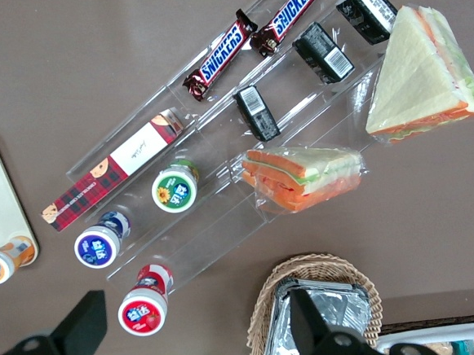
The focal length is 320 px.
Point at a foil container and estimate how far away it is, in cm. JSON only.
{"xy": [346, 308], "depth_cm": 53.8}
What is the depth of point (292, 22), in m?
0.452
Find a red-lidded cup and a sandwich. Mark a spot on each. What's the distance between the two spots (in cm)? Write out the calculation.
Red-lidded cup: pixel (144, 308), depth ~ 39.0 cm
Sandwich: pixel (421, 74), depth ~ 31.2 cm
Offset across the image ~ 39.8 cm
Depth offset = 39.0 - 31.2 = 7.8 cm
Total distance = sqrt(offset across the image**2 + depth offset**2) = sqrt(39.8**2 + 7.8**2) = 40.6 cm
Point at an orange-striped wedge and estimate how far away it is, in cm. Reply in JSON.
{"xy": [303, 178], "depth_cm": 29.9}
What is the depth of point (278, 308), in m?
0.543
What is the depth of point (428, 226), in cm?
57.0
